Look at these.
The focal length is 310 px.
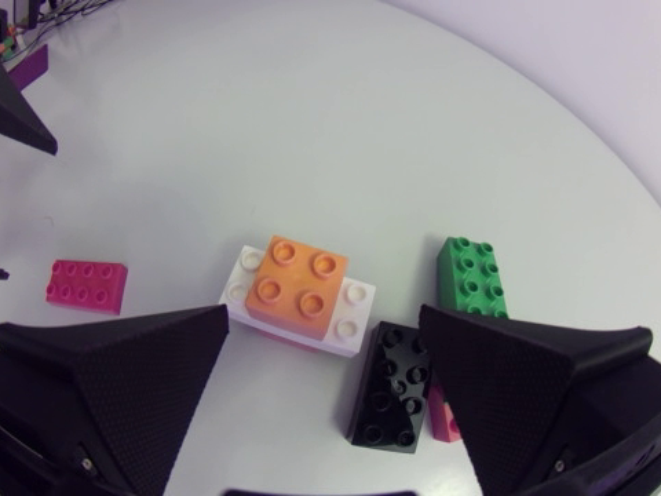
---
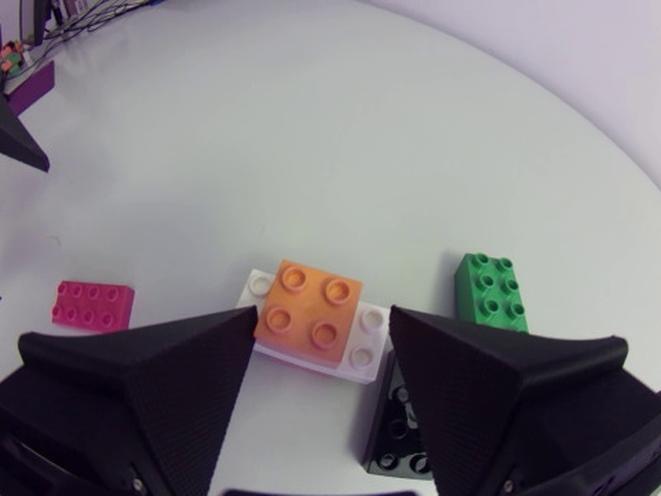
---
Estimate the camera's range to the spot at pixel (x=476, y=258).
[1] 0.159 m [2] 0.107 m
[1]
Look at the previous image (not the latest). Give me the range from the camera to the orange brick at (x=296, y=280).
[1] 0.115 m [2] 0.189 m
[1]
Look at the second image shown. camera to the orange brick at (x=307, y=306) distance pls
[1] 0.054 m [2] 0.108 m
[2]
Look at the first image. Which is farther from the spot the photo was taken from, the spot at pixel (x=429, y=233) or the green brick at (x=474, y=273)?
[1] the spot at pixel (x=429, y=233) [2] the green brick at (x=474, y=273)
[1]
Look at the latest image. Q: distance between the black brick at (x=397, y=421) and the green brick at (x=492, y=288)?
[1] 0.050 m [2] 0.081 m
[2]
